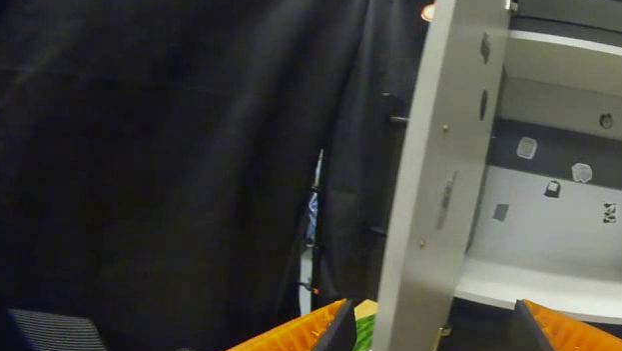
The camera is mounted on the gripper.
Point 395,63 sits 0.811 meters from the camera.
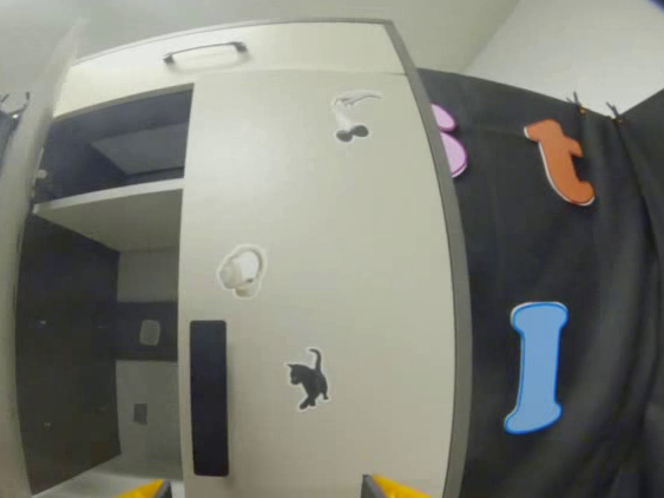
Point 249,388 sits 0.303 meters from the camera.
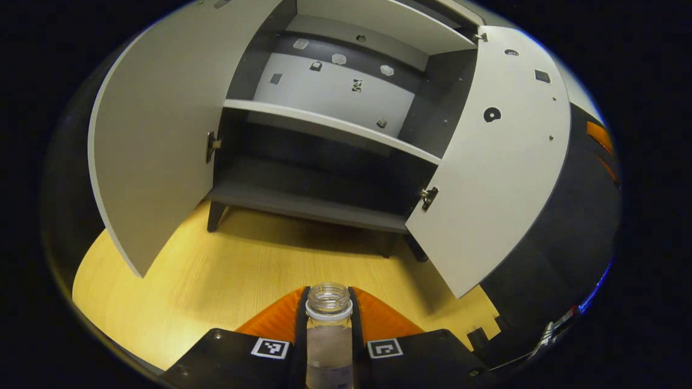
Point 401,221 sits 0.434 meters from the camera.
